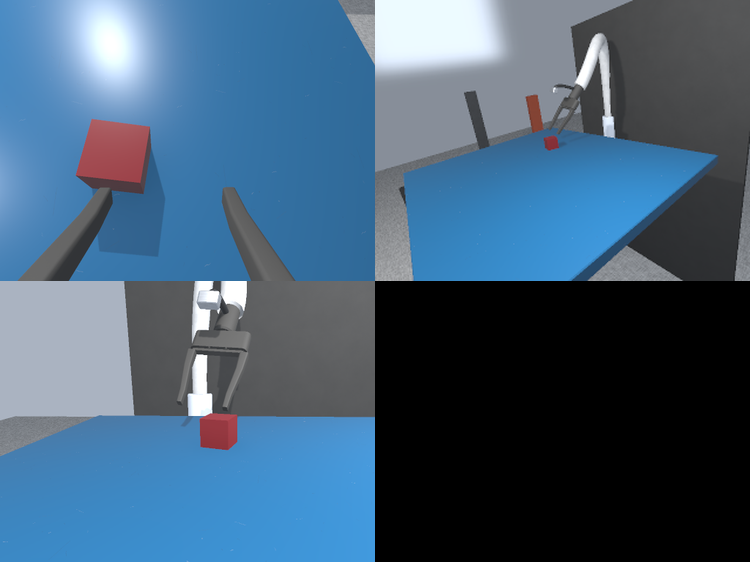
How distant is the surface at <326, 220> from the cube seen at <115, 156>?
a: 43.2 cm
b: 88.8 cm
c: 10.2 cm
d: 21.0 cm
d: 21.0 cm
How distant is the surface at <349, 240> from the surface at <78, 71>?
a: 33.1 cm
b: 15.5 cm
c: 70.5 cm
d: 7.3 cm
a: 33.1 cm
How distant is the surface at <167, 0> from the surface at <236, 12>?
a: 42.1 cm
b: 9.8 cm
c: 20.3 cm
b: 9.8 cm
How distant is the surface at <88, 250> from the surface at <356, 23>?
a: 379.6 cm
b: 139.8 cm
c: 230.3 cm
c: 230.3 cm
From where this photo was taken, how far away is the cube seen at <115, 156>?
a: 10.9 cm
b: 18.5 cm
b: 18.5 cm
